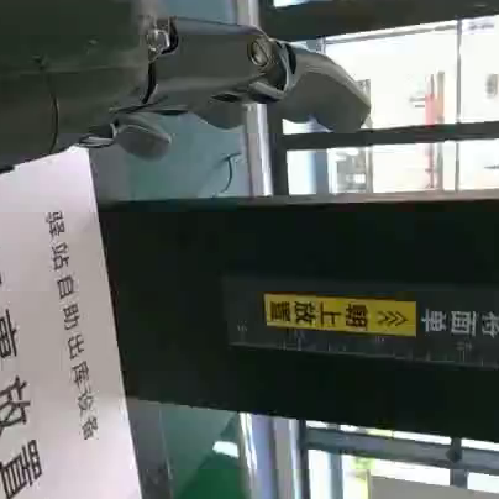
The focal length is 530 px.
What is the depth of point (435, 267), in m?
0.253
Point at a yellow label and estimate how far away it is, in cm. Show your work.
Pixel: (337, 314)
Edges: (265, 309), (415, 319)
Apparent size = sqrt((415 - 265)^2 + (319 - 309)^2) = 150 px
True size: about 7.9 cm
Distance from the camera = focal length * true size / apparent size = 530 * 7.9 / 150 = 27.9 cm
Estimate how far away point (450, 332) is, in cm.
25.8
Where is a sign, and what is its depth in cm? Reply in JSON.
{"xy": [494, 329], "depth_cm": 25.0}
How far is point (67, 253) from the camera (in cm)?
29.3
